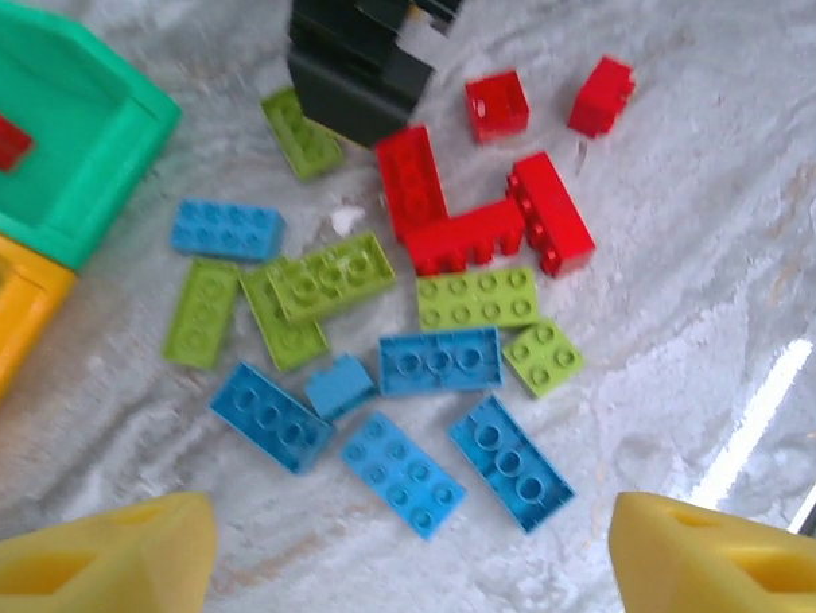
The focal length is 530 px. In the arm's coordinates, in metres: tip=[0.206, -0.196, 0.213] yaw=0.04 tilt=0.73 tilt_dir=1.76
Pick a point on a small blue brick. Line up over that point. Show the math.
Small blue brick: pixel (380, 454)
Going straight down, the gripper lands at: (459, 492)
Error right in the picture ≈ -0.040 m
Error up in the picture ≈ 0.019 m
Picture right, in the arm's axes = (cos(yaw), sin(yaw)) = (cos(0.04), sin(0.04)) = (0.999, 0.040)
Picture up, in the arm's axes = (-sin(yaw), cos(yaw)) = (-0.040, 0.999)
Move = error right × picture right + error up × picture up = -0.040 × (0.999, 0.040) + 0.019 × (-0.040, 0.999) = (-0.041, 0.017) m
New position = tip + move = (0.206, -0.196) + (-0.041, 0.017) = (0.165, -0.179) m
Distance to move = √((-0.041)² + 0.017²) = 0.044 m
Lined up to begin with (within 0.02 m)? 0.044 ≥ 0.02, so no
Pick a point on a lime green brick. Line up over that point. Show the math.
Lime green brick: pixel (480, 299)
Going straight down, the gripper lands at: (459, 492)
Error right in the picture ≈ 0.014 m
Error up in the picture ≈ 0.101 m
Picture right, in the arm's axes = (cos(yaw), sin(yaw)) = (cos(0.04), sin(0.04)) = (0.999, 0.040)
Picture up, in the arm's axes = (-sin(yaw), cos(yaw)) = (-0.040, 0.999)
Move = error right × picture right + error up × picture up = 0.014 × (0.999, 0.040) + 0.101 × (-0.040, 0.999) = (0.010, 0.101) m
New position = tip + move = (0.206, -0.196) + (0.010, 0.101) = (0.216, -0.095) m
Distance to move = √(0.010² + 0.101²) = 0.101 m
Lined up to begin with (within 0.02 m)? 0.101 ≥ 0.02, so no
